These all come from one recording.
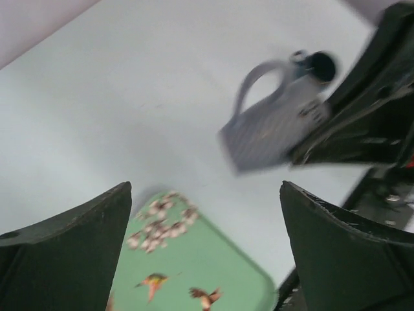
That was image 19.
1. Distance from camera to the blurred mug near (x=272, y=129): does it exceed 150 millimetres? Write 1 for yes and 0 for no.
1
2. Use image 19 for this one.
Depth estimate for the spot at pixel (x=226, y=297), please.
Seen from the camera, the spot at pixel (x=226, y=297) lies at a depth of 472 millimetres.
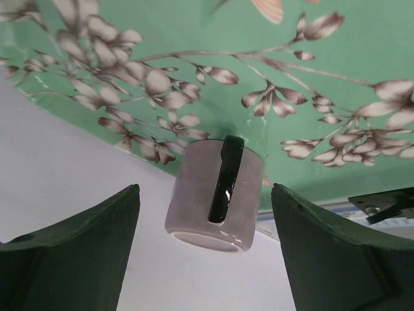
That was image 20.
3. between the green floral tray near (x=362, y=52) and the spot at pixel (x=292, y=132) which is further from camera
Of the pair the green floral tray near (x=362, y=52) and the spot at pixel (x=292, y=132), the one farther out is the spot at pixel (x=292, y=132).
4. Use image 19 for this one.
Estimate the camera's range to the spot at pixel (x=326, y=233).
Relative to the camera, the spot at pixel (x=326, y=233) sits at a depth of 91 millimetres.
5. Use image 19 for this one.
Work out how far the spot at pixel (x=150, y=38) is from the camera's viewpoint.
The distance between the camera and the spot at pixel (x=150, y=38) comes out to 555 millimetres.
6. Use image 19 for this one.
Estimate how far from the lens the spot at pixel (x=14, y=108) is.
From where the picture was taken, the spot at pixel (x=14, y=108) is about 486 millimetres away.
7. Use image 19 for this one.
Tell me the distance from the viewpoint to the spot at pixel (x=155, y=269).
From where the picture was taken, the spot at pixel (x=155, y=269) is about 465 millimetres away.
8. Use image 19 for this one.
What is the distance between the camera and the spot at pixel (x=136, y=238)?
The camera sees the spot at pixel (x=136, y=238) at a depth of 470 millimetres.
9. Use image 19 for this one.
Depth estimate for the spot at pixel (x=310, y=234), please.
The distance between the camera and the spot at pixel (x=310, y=234) comes out to 107 millimetres.
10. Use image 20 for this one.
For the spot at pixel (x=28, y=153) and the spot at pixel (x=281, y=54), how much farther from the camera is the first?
The depth gap between the spot at pixel (x=281, y=54) and the farther spot at pixel (x=28, y=153) is 128 millimetres.
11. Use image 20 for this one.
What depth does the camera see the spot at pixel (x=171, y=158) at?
The camera sees the spot at pixel (x=171, y=158) at a depth of 291 millimetres.
